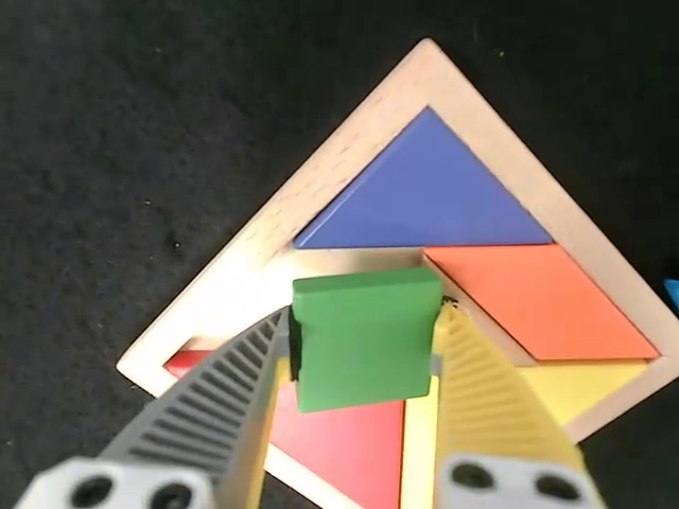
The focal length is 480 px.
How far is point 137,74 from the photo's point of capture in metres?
0.11

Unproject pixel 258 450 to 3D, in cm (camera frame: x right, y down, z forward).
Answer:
(-1.3, 3.9, 9.2)

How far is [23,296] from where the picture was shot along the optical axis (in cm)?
13.1

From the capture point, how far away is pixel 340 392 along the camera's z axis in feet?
0.41

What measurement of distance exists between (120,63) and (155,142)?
1.8cm

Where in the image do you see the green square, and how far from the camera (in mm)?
(366, 351), 121 mm

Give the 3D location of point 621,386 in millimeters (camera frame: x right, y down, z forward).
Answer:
(86, 41, 142)

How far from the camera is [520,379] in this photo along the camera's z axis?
0.10 m

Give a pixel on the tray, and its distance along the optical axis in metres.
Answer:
(366, 111), 0.110 metres

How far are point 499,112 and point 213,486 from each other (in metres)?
0.10

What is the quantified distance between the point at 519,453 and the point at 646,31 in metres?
0.09

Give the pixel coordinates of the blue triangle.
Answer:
(430, 186)

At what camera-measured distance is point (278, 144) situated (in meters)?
0.11

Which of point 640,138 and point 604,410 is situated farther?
point 604,410

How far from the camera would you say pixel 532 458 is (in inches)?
3.12

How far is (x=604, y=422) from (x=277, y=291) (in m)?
0.11

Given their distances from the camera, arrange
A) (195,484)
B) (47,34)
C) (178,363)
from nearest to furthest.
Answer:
(195,484)
(47,34)
(178,363)

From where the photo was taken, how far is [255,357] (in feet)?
0.35

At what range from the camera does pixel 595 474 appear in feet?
0.52

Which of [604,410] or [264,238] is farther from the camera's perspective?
[604,410]
